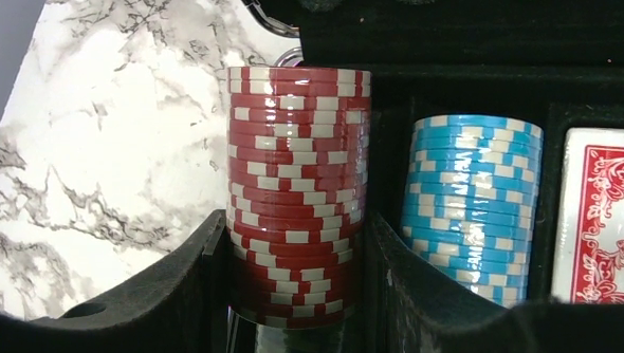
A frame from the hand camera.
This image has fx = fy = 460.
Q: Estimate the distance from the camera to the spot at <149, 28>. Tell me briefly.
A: Roughly 25.6 centimetres.
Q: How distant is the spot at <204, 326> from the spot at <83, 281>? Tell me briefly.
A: Approximately 21.4 centimetres.
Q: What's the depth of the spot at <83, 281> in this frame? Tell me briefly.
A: 24.9 centimetres from the camera.
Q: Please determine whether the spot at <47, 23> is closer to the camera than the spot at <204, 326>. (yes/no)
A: no
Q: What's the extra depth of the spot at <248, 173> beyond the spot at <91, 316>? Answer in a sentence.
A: The gap is 4.4 centimetres.
